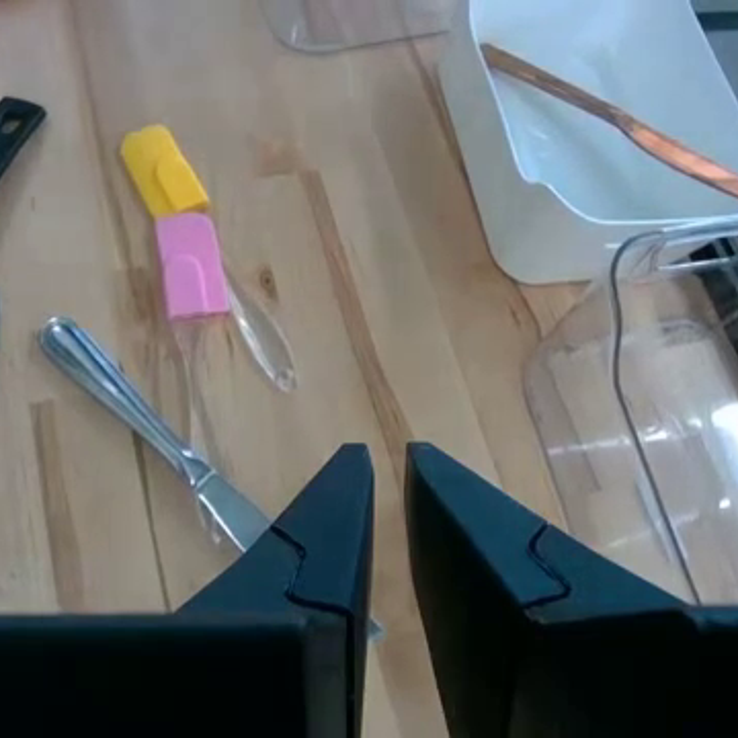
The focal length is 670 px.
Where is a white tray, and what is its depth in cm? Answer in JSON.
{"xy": [607, 142], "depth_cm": 43.5}
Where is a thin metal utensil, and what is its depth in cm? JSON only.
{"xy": [136, 419], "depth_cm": 31.6}
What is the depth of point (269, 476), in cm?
32.5
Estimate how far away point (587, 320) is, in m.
0.398
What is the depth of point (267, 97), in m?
0.407
